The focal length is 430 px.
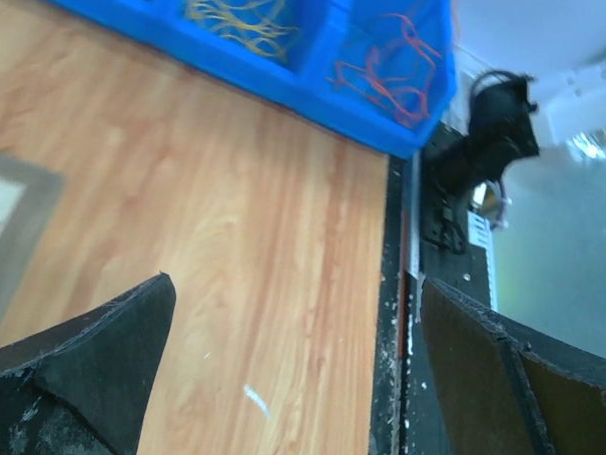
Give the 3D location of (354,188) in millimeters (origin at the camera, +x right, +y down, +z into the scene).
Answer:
(59, -44, 501)

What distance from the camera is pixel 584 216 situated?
2.303ft

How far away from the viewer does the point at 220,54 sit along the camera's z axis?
428mm

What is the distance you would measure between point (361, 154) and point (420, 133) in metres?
0.074

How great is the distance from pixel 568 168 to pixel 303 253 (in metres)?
0.567

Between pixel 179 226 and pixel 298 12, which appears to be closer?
pixel 179 226

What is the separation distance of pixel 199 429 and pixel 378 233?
0.275m

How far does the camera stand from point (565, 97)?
0.418 meters

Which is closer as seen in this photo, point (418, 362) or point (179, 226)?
point (179, 226)

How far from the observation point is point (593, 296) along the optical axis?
0.621 meters

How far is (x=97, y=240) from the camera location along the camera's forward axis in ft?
1.141

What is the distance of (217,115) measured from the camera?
455mm

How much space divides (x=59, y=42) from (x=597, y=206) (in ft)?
2.668

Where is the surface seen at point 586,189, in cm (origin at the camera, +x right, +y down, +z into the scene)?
(48.7, -6.4, 74.3)

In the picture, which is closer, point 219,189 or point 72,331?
point 72,331

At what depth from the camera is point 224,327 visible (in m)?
0.366

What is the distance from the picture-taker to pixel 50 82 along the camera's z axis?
1.264 feet

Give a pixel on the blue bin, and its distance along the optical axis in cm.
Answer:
(308,81), 44.8 cm
